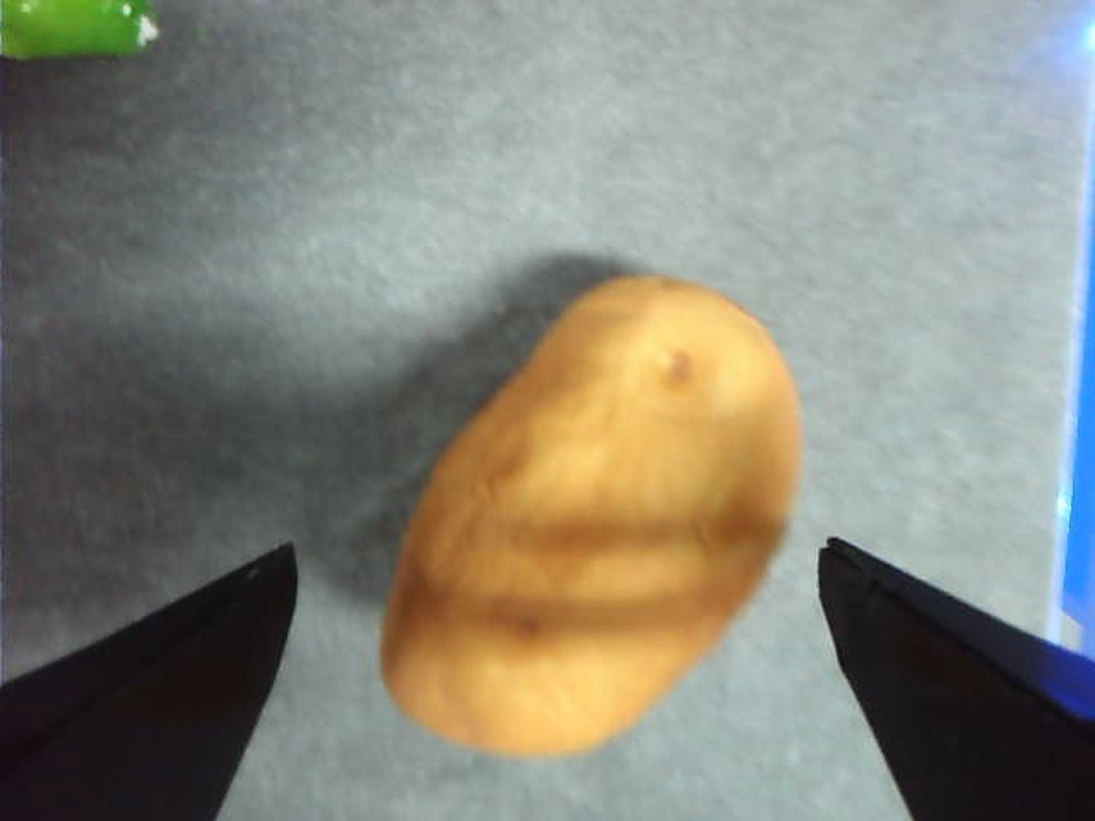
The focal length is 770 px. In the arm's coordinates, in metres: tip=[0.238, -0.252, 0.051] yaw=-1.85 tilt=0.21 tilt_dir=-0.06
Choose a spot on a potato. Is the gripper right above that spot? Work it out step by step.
Potato: at (599, 515)
Going straight down, the gripper lands at: (560, 568)
Offset right in the image ≈ 0.007 m
Offset up in the image ≈ 0.011 m
Image right, in the arm's axes = (cos(yaw), sin(yaw)) = (cos(-1.85), sin(-1.85)) = (-0.276, -0.961)
Image up, in the arm's axes = (-sin(yaw), cos(yaw)) = (0.961, -0.276)
Move = offset right * image right + offset up * image up = 0.007 * (-0.276, -0.961) + 0.011 * (0.961, -0.276) = (0.009, -0.010) m
New position = tip + move = (0.238, -0.252) + (0.009, -0.010) = (0.247, -0.262) m
Length of the move = sqrt(0.009^2 + (-0.010)^2) = 0.013 m
Lined up (within 0.02 m)? 0.013 < 0.02, so yes
